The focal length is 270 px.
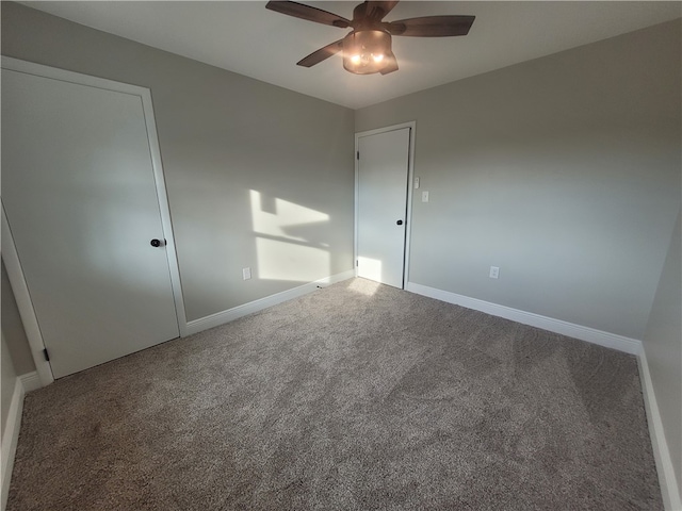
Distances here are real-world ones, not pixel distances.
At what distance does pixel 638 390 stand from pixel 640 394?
0.15 feet

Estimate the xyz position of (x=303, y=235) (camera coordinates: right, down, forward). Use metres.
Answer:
(-0.45, -0.24, 3.21)

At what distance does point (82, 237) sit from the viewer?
1.85m

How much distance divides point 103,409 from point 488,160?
3.53 m

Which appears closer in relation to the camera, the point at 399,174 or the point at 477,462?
the point at 477,462

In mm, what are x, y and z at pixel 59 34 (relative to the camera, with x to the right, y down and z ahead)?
(-1727, -1355, 1640)

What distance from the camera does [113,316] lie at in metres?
2.05

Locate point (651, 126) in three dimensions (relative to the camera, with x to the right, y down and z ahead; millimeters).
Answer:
(2123, -885, 1829)

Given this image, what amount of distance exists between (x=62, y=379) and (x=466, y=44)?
12.3 ft

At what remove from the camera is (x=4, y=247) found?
159cm

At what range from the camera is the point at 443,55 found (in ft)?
6.95

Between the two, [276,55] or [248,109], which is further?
[248,109]

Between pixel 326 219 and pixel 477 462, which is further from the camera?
pixel 326 219

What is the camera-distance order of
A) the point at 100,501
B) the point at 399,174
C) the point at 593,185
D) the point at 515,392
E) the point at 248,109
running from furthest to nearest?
the point at 399,174, the point at 248,109, the point at 593,185, the point at 515,392, the point at 100,501

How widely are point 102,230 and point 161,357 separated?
1.05m

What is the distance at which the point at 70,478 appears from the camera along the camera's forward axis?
48.8 inches

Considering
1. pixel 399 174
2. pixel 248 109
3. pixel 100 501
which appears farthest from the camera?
pixel 399 174

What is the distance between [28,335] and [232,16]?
7.97 feet

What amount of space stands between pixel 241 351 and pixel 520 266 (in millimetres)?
2623

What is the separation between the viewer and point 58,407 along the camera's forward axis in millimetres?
1644

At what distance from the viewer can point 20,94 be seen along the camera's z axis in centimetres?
156

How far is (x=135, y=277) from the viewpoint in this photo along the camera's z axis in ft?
6.88

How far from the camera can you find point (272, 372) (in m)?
1.94
